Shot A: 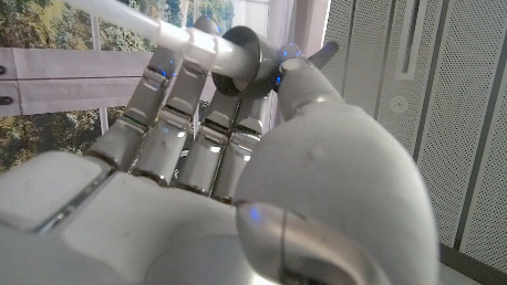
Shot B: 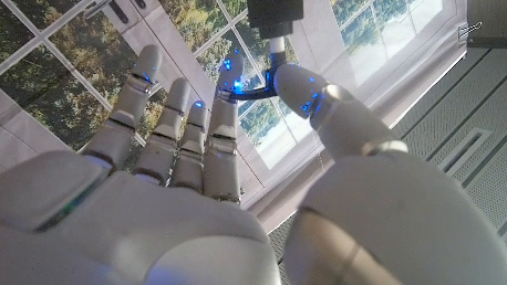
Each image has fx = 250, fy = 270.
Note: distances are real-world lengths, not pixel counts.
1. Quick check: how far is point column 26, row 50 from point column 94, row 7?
0.143 m
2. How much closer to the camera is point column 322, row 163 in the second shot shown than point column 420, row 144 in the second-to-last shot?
0.342 m
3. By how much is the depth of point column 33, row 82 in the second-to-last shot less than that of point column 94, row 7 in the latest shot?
0.060 m
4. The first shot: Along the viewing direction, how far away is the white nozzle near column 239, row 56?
0.118 m
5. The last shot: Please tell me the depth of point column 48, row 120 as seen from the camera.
0.454 m
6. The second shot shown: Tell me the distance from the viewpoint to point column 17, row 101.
0.420 m
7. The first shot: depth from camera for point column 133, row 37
0.441 m
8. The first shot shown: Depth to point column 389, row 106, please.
1.249 m
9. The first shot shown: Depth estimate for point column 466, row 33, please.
1.017 m
